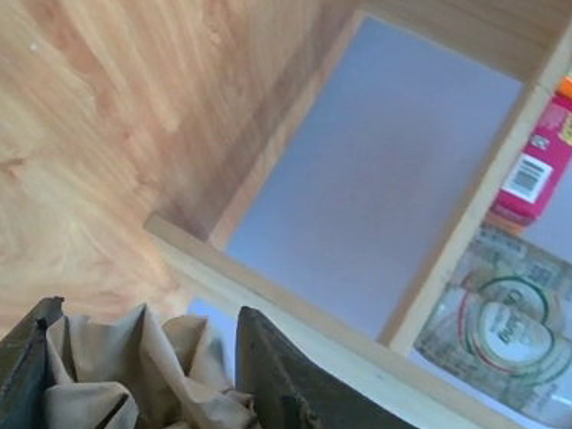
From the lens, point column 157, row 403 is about 11.6 cm away.
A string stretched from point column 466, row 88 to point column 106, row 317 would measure 56.9 cm.
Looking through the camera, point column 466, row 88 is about 89.5 cm away.
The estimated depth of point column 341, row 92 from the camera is 89.6 cm.
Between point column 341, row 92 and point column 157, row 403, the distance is 80.9 cm.
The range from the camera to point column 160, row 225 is 51.5 cm.
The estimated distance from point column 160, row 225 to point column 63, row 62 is 22.7 cm.
